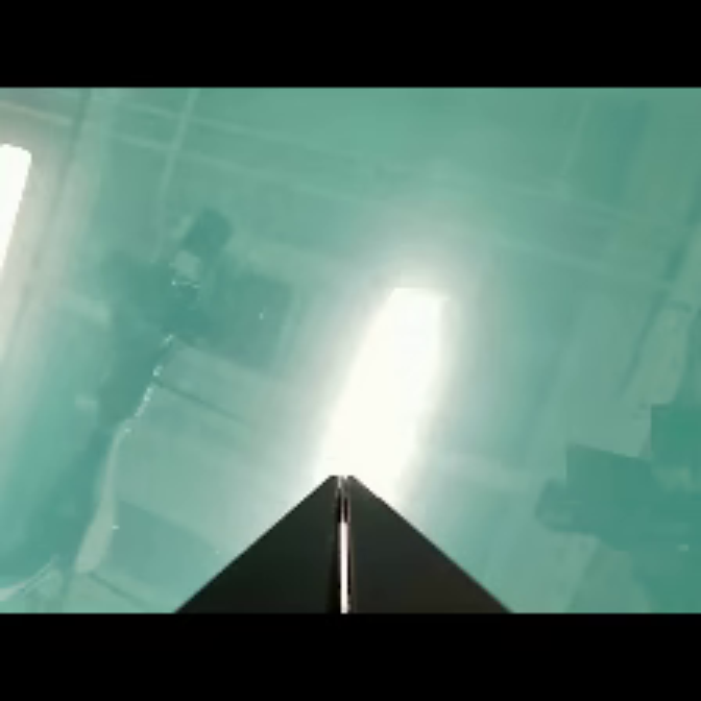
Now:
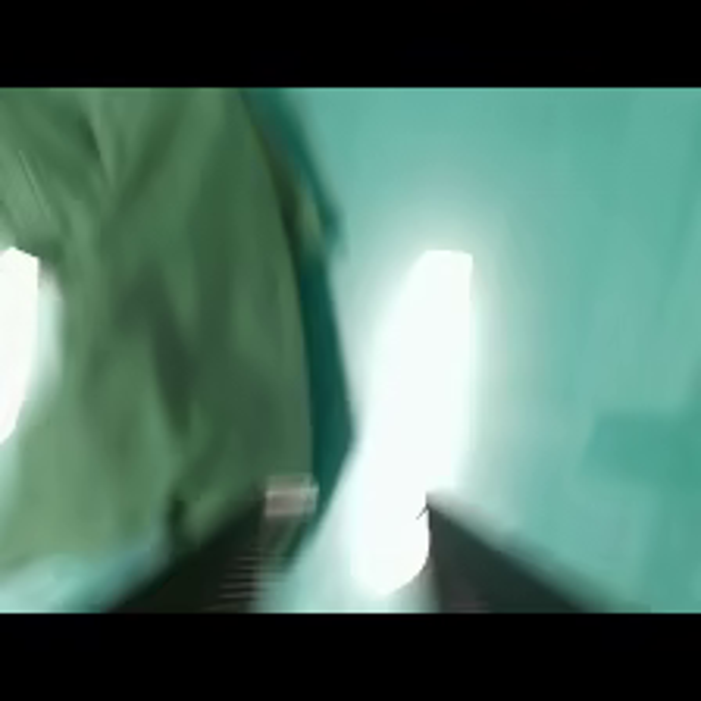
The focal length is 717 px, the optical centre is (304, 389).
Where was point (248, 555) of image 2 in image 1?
on the gripper
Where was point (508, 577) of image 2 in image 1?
on the gripper
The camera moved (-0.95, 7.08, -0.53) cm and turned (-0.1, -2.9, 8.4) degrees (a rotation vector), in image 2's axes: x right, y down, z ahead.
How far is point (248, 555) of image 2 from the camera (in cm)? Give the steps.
Match in image 1: it moves with the camera, so can't triangulate
Depth by eye: about 12.3 cm
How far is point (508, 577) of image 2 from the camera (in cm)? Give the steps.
Match in image 1: it moves with the camera, so can't triangulate
Depth by eye: about 11.2 cm
